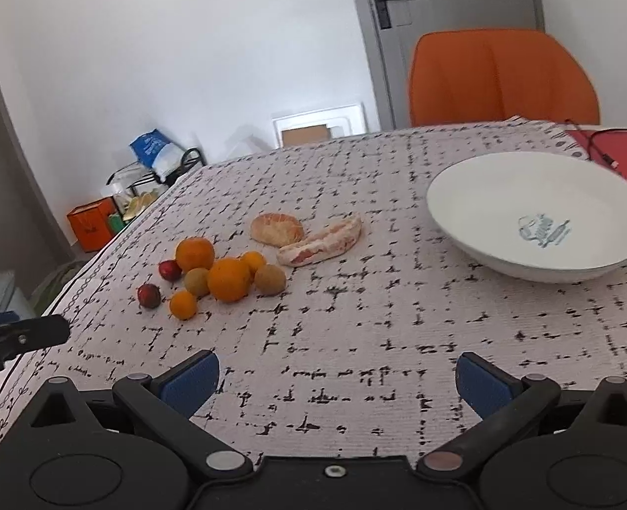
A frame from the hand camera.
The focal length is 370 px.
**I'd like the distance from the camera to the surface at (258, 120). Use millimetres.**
1851 millimetres

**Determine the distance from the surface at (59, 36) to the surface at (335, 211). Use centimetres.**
249.6 centimetres

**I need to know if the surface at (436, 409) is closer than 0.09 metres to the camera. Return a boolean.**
false

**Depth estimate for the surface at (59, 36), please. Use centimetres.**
164.6 centimetres

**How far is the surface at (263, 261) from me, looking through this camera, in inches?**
13.0 inches

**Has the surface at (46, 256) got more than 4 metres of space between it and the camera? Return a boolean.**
false

